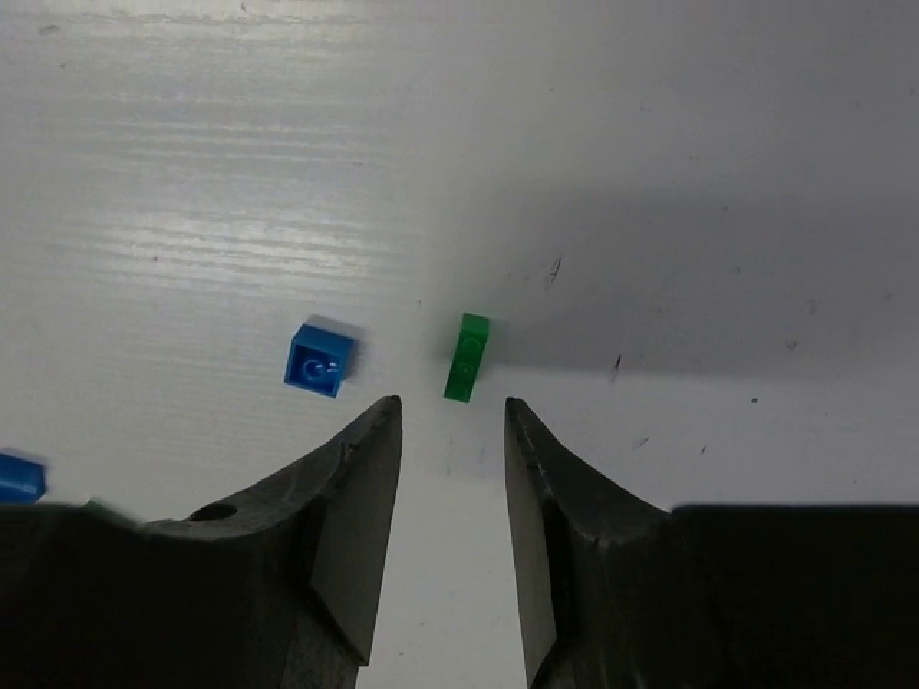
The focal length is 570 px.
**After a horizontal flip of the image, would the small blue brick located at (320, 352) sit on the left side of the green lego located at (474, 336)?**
No.

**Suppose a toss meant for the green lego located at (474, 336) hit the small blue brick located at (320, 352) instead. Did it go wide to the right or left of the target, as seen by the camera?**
Left.

